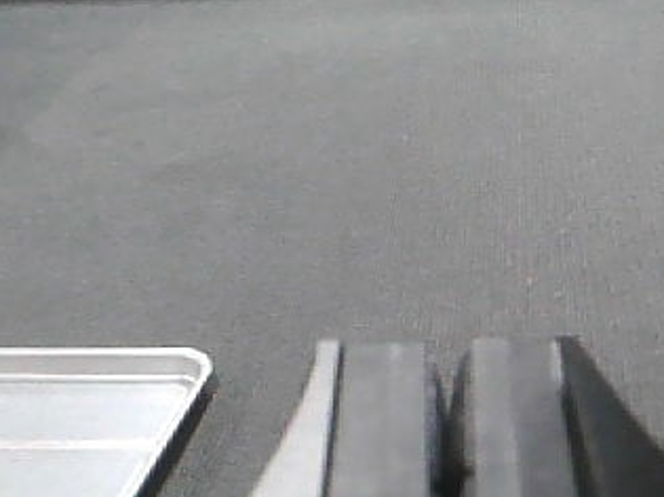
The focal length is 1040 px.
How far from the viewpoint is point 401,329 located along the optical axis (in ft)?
1.401

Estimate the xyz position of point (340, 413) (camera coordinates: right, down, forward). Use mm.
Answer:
(1, 15, 101)

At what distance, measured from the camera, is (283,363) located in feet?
1.365

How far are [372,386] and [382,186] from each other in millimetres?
452

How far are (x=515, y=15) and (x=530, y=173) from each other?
31.1 centimetres

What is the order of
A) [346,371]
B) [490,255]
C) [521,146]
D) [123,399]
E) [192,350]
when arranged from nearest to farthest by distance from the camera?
[346,371] < [123,399] < [192,350] < [490,255] < [521,146]

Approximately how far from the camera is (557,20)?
79.4cm

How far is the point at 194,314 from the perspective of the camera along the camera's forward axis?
0.458m

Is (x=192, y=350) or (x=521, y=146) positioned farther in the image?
(x=521, y=146)

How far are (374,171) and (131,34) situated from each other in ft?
1.279

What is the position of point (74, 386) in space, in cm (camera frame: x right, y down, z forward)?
(-9.6, 5.1, 41.6)

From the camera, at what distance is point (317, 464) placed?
3.74 inches

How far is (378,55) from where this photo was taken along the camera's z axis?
0.761m

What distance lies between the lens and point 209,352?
431 mm

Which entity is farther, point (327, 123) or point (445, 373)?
point (327, 123)

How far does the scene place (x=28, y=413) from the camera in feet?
1.321

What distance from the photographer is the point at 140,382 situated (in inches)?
16.19

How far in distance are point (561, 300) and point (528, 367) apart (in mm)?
334

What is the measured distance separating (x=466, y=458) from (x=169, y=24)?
85.6 centimetres

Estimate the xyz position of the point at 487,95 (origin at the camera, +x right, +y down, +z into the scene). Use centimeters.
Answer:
(10.1, -9.9, 66.3)

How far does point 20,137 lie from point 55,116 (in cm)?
3.8

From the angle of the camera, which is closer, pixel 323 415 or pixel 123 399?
pixel 323 415

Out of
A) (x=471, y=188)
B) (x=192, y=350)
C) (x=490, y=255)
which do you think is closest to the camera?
(x=192, y=350)
